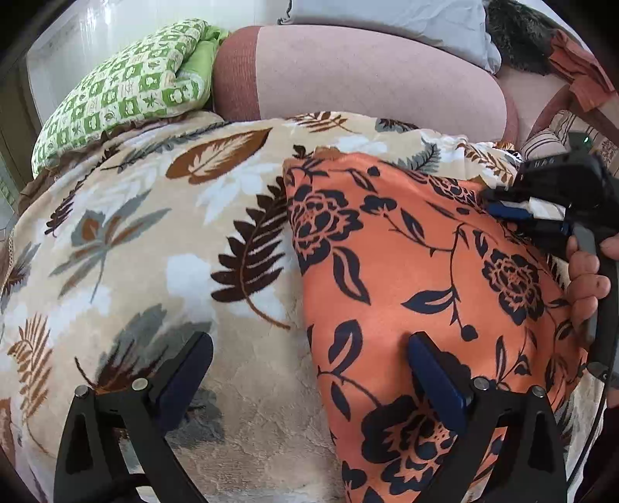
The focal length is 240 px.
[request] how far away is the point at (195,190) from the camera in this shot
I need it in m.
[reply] Approximately 0.245 meters.
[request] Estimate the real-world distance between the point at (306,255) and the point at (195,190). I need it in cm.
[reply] The distance is about 17.8 centimeters.
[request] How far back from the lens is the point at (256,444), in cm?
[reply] Its depth is about 11.6 centimeters.
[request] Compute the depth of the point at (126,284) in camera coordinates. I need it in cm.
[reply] Looks like 17.1 centimeters.
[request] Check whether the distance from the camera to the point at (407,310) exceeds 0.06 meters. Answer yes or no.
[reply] yes
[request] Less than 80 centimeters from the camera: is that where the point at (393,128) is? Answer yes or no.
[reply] yes
